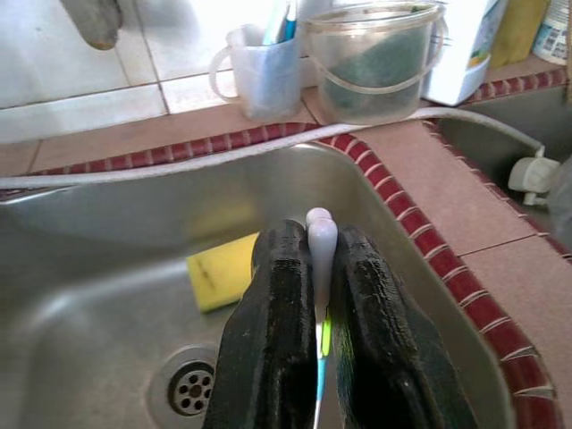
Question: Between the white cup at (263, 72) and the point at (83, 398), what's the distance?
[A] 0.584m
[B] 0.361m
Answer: B

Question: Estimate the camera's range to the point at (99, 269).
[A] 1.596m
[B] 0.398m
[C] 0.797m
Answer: B

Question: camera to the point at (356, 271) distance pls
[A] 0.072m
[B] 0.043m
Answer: A

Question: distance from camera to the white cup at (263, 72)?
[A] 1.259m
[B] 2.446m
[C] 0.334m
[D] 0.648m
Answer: C

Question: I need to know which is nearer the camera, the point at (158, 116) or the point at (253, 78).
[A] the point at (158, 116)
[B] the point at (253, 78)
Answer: B

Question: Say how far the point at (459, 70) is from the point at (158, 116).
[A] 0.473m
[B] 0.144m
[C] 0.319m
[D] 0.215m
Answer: C

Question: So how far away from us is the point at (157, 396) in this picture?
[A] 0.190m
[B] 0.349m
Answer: B

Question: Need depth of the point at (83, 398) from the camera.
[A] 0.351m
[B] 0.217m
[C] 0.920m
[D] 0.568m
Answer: A

